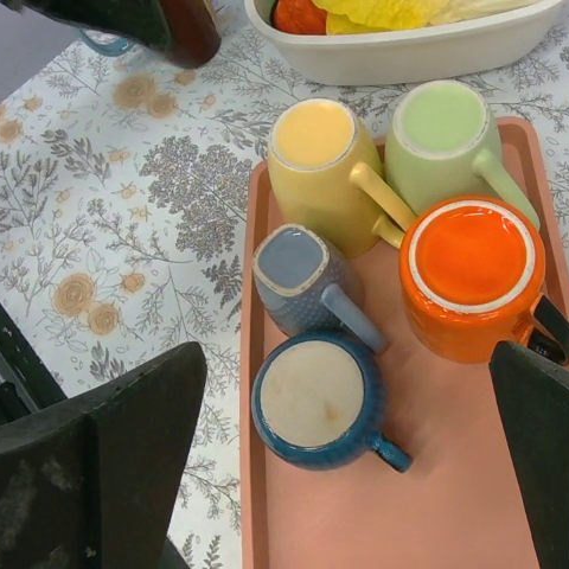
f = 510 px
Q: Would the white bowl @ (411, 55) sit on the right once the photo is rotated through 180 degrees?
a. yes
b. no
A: b
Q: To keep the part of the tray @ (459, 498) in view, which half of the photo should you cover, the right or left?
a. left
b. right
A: a
